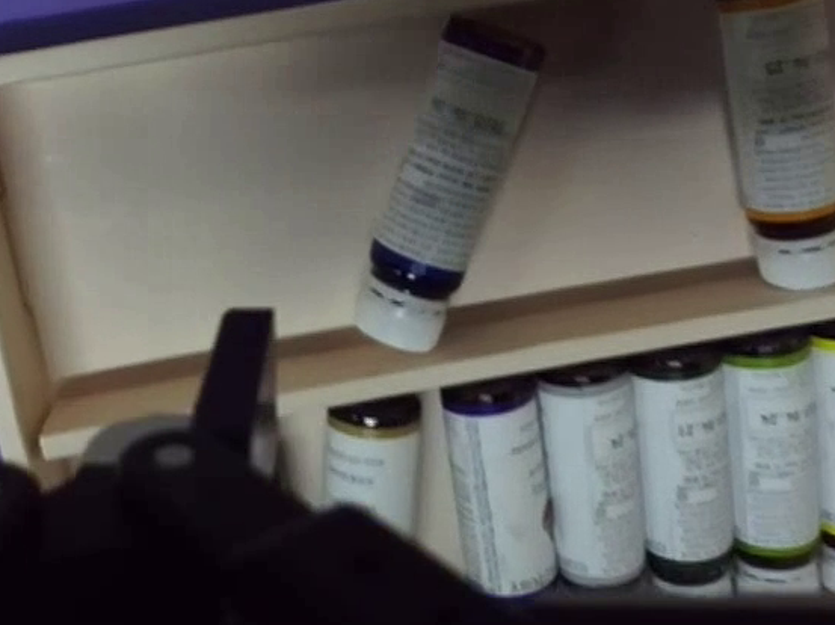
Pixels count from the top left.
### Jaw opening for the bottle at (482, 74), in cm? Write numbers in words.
two centimetres

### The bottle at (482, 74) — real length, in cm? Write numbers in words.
eight centimetres

